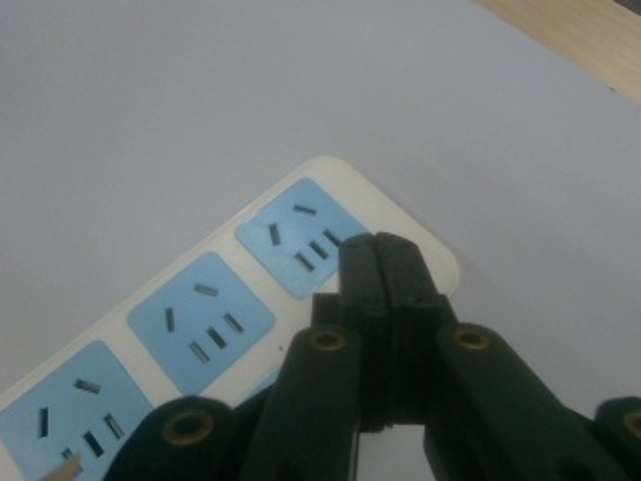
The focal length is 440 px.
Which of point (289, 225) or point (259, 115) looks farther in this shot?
point (259, 115)

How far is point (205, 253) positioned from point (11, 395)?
0.217ft

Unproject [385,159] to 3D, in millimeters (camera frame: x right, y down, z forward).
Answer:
(30, -37, 197)

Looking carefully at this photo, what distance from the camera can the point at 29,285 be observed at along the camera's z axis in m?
0.172

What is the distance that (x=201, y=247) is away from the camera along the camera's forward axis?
14.5cm

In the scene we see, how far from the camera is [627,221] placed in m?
0.184

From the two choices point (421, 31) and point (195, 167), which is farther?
point (421, 31)

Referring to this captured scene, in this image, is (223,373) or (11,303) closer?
(223,373)

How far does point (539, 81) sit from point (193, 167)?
17.7 centimetres

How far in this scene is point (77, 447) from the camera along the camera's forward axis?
0.119 meters

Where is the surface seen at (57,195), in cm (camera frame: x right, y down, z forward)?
(-11.2, -1.9, 18.9)

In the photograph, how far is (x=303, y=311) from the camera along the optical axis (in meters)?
0.135

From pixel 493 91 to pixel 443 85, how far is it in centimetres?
2.5

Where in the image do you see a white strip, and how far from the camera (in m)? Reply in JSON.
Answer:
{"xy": [215, 331], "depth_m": 0.133}

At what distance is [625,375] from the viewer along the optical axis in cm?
15.6

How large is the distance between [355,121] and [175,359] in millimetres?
133

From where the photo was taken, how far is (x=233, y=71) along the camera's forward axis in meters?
0.219

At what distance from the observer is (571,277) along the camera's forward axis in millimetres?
173
